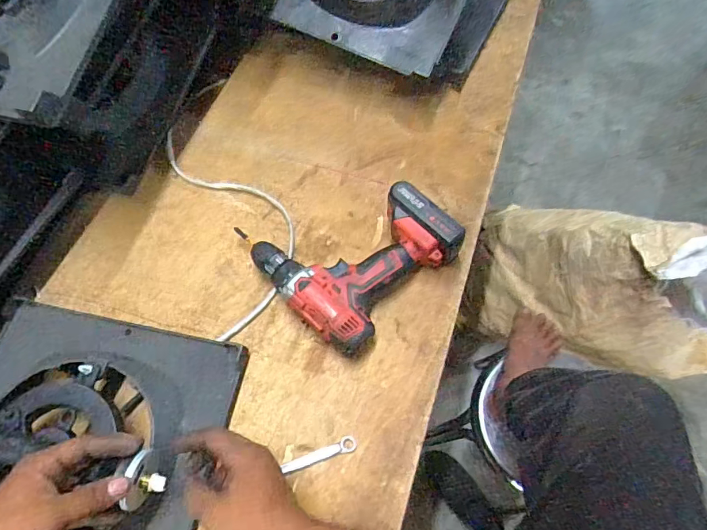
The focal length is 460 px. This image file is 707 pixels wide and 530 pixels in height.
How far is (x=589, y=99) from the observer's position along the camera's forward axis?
1.668 meters

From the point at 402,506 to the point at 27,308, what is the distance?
50.1 centimetres

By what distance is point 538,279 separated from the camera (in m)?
1.053

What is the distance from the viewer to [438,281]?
1.909 ft

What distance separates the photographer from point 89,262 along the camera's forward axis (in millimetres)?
611

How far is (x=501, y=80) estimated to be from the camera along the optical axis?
71.0 centimetres

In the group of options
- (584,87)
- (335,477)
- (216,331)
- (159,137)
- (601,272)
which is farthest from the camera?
(584,87)

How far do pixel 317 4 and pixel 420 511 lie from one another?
1.232 m

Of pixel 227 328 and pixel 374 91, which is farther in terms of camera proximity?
pixel 374 91

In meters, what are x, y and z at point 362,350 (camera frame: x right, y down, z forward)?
(0.011, 0.102, 0.548)

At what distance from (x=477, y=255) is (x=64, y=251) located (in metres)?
0.990

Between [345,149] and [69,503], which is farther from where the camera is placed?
[345,149]

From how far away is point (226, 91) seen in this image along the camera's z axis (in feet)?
2.324

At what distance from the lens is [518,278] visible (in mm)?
1105

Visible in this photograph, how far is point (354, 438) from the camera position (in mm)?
510

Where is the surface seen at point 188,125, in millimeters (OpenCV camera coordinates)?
(-248, -211, 694)

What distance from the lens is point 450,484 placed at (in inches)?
48.84

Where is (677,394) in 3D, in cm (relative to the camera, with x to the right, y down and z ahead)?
(94.0, 37.6, 133.5)

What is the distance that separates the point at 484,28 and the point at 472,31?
0.030m

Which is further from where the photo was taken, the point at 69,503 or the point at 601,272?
the point at 601,272

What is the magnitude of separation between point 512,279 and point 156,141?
841 mm

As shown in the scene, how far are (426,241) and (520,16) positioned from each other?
482mm

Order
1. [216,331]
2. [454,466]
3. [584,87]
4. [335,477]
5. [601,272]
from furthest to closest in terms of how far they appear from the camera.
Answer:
1. [584,87]
2. [454,466]
3. [601,272]
4. [216,331]
5. [335,477]
